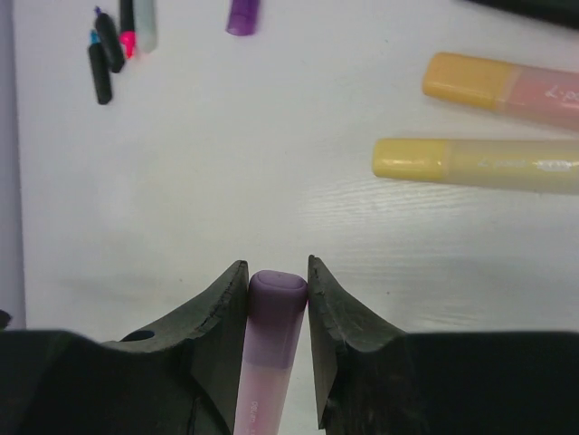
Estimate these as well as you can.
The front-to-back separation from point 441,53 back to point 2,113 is 487 mm.
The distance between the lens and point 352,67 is 232 mm.
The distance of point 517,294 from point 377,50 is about 161 mm.
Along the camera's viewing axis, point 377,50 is 221 mm out.
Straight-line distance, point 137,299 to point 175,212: 131 mm.
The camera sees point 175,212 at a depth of 362 mm.
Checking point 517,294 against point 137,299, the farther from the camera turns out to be point 137,299.
